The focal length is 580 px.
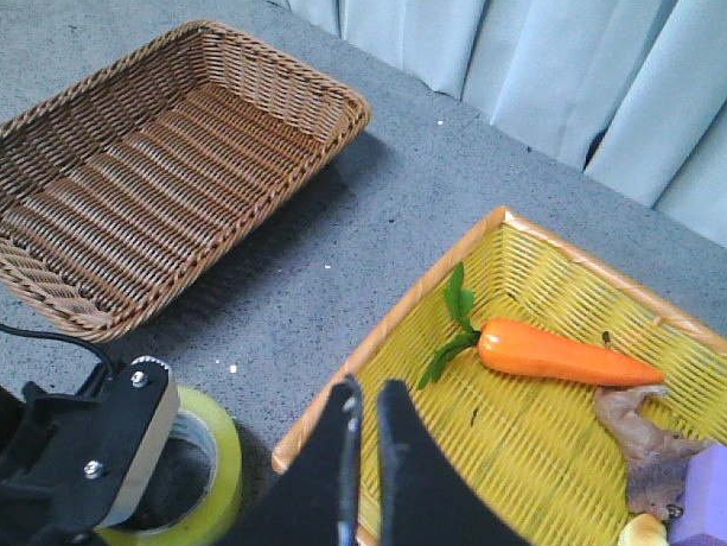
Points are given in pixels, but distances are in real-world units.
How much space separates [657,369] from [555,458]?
0.10 meters

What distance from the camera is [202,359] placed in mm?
462

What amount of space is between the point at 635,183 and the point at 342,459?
0.58m

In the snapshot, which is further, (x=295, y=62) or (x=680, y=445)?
(x=295, y=62)

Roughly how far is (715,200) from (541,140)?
17.3 centimetres

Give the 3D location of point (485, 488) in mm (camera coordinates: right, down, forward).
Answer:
(86, 151, 412)

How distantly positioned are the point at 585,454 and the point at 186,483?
0.29 meters

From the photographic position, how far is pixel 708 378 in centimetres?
43.2

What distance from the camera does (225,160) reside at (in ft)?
1.86

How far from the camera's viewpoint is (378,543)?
9.7cm

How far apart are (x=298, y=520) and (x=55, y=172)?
0.56 meters

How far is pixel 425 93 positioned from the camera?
2.215ft

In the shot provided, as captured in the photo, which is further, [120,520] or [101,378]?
[101,378]

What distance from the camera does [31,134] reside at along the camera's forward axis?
516 millimetres

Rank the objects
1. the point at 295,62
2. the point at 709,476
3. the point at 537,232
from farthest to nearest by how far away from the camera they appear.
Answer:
the point at 295,62 > the point at 537,232 > the point at 709,476

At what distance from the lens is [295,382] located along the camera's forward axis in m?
0.46

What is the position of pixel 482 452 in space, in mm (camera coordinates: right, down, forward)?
(87, 131, 427)

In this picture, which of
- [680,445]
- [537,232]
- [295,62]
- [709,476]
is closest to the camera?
[709,476]

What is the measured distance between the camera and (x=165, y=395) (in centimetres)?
25.9

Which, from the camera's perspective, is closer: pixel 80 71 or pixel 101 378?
pixel 101 378

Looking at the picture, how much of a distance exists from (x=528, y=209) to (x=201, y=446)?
0.38 meters

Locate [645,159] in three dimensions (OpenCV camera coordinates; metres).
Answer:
(0.269, -0.108, 0.557)

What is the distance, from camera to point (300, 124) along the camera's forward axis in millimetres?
600
